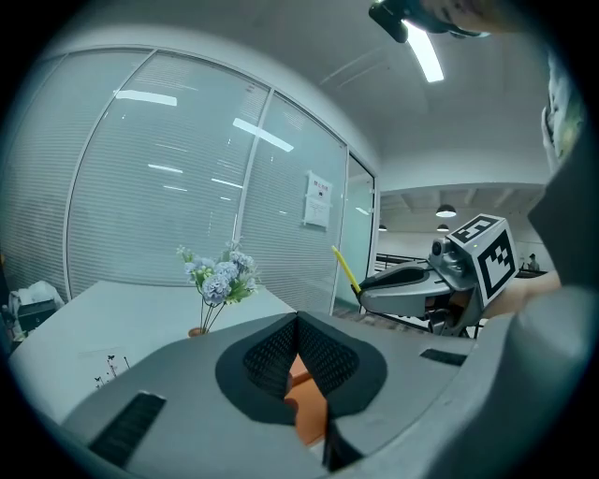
Of the spot at (315, 214) and the spot at (365, 120), the more remote from the camera is the spot at (365, 120).
A straight line from the spot at (220, 319) to the spot at (365, 120) would be 328.3 centimeters long.
From the lens, the spot at (305, 321) is about 8.8 centimeters away.
